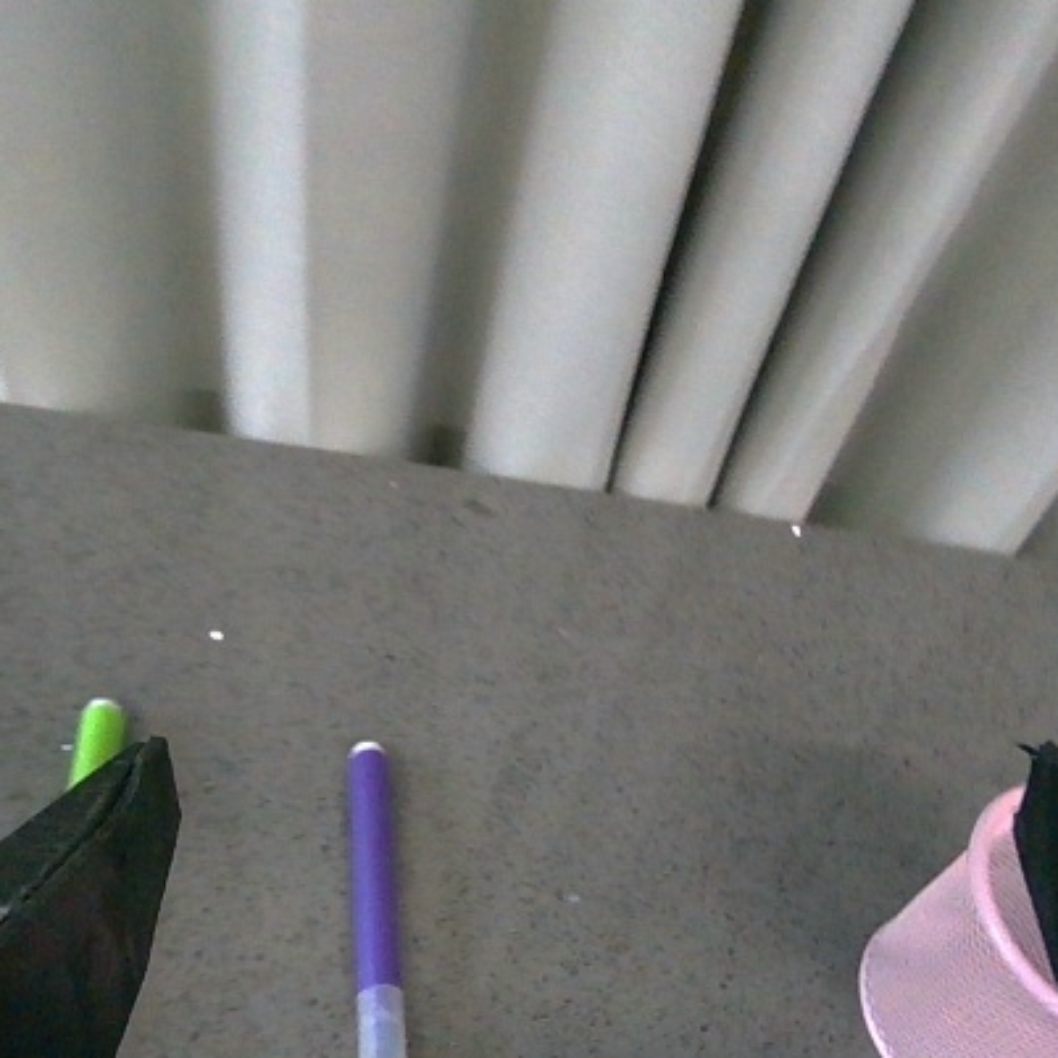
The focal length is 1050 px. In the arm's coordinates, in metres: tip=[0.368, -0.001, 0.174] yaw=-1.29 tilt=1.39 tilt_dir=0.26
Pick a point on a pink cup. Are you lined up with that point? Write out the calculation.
Pink cup: pixel (930, 985)
Where the gripper would land if it went straight down: below the picture
Gap right in the picture ≈ 0.169 m
Gap up in the picture ≈ 0.107 m
Picture right, in the arm's axes = (cos(yaw), sin(yaw)) = (cos(-1.29), sin(-1.29)) = (0.277, -0.961)
Picture up, in the arm's axes = (-sin(yaw), cos(yaw)) = (0.961, 0.277)
Move = gap right * picture right + gap up * picture up = 0.169 * (0.277, -0.961) + 0.107 * (0.961, 0.277) = (0.150, -0.133) m
New position = tip + move = (0.368, -0.001) + (0.150, -0.133) = (0.518, -0.134) m
Distance to move = sqrt(0.150^2 + (-0.133)^2) = 0.200 m
Lined up (within 0.02 m)? 0.200 >= 0.02, so no
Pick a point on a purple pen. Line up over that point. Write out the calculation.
Purple pen: pixel (380, 1017)
Where the gripper would land if it went straight down: below the picture
Gap right in the picture ≈ -0.008 m
Gap up in the picture ≈ 0.101 m
Picture right, in the arm's axes = (cos(yaw), sin(yaw)) = (cos(-1.29), sin(-1.29)) = (0.277, -0.961)
Picture up, in the arm's axes = (-sin(yaw), cos(yaw)) = (0.961, 0.277)
Move = gap right * picture right + gap up * picture up = -0.008 * (0.277, -0.961) + 0.101 * (0.961, 0.277) = (0.095, 0.036) m
New position = tip + move = (0.368, -0.001) + (0.095, 0.036) = (0.463, 0.035) m
Distance to move = sqrt(0.095^2 + 0.036^2) = 0.102 m
Lined up before moving (within 0.02 m)? 0.102 >= 0.02, so no
